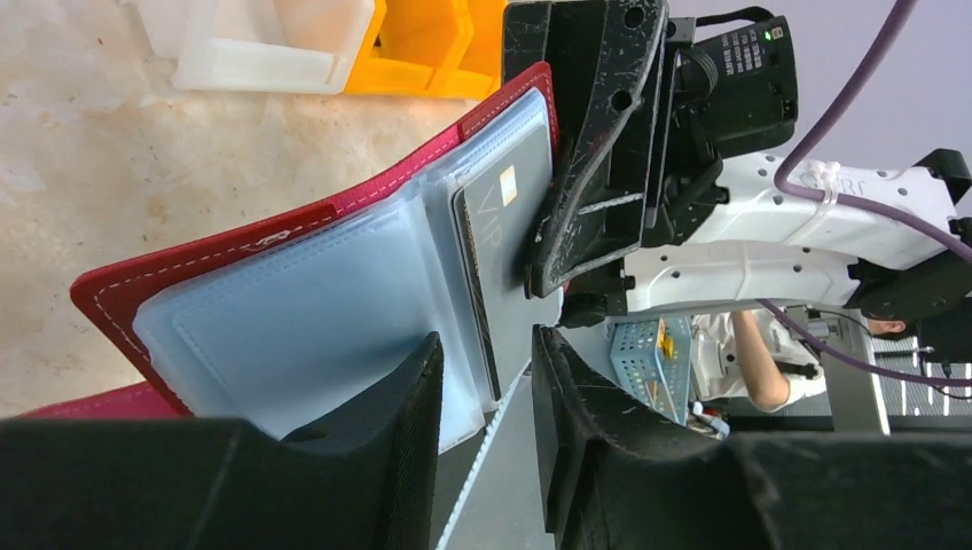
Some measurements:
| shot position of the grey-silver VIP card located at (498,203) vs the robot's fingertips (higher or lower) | higher |
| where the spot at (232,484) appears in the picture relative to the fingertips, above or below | below |
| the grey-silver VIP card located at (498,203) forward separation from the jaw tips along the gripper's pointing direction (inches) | 1 |
